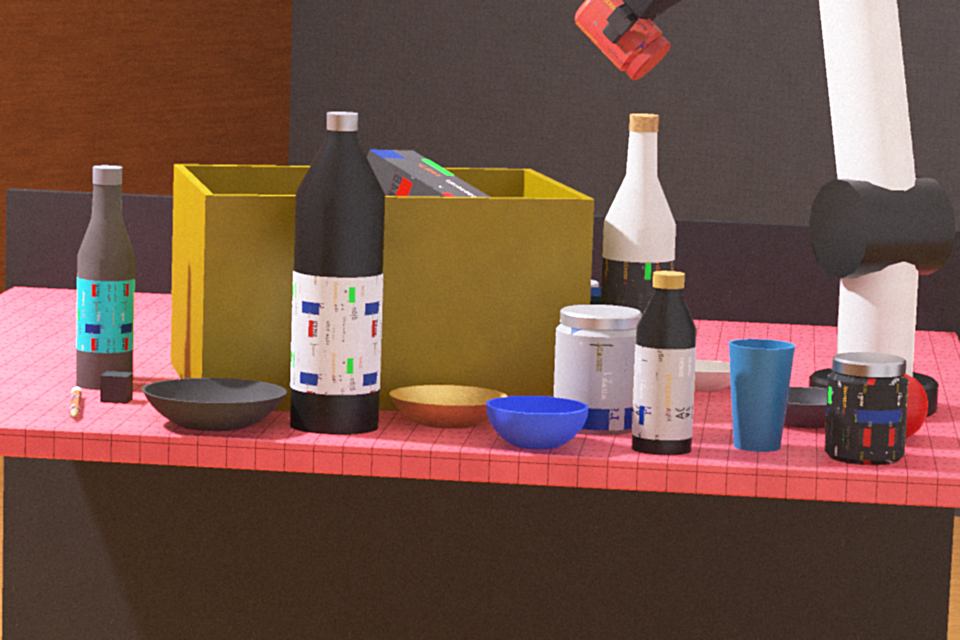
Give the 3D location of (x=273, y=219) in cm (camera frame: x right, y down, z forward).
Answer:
(-20.7, -10.1, 304.2)

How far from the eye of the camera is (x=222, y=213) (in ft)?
9.943

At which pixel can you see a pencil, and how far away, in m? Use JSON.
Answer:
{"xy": [75, 402], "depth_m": 3.029}

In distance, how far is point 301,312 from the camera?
295.5 cm

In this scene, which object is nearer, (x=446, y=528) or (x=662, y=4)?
(x=662, y=4)

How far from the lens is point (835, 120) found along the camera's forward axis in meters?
3.173

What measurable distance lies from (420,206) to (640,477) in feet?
1.268

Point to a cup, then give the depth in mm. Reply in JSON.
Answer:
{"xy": [759, 391], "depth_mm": 2930}

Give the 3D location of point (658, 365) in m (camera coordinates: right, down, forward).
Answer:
(0.171, 0.044, 2.898)

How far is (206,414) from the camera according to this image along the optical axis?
9.589 ft

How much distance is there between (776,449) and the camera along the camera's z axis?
2952mm

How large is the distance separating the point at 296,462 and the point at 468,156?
179.07 inches

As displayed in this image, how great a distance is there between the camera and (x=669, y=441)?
290.9 centimetres

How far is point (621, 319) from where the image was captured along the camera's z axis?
2987mm

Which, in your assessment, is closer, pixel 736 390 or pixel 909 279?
pixel 736 390

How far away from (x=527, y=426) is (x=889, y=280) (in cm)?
47.7

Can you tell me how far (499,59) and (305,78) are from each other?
2.015 ft

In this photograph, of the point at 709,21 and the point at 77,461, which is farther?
the point at 709,21

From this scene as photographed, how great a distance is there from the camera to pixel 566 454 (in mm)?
2899
